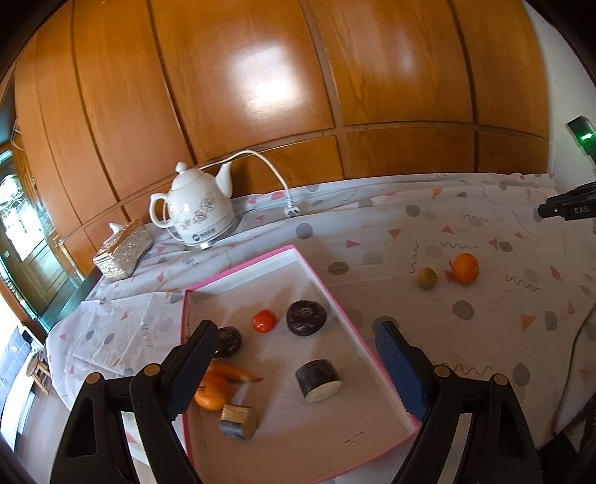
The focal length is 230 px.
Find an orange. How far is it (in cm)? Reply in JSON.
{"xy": [213, 391], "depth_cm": 17.8}
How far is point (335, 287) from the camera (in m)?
0.297
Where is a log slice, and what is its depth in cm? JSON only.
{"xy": [238, 422], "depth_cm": 15.2}
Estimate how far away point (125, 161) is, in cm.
53.2
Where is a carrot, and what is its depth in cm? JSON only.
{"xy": [234, 372], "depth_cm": 21.2}
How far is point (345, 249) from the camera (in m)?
0.360
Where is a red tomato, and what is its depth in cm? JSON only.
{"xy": [264, 321], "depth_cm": 25.0}
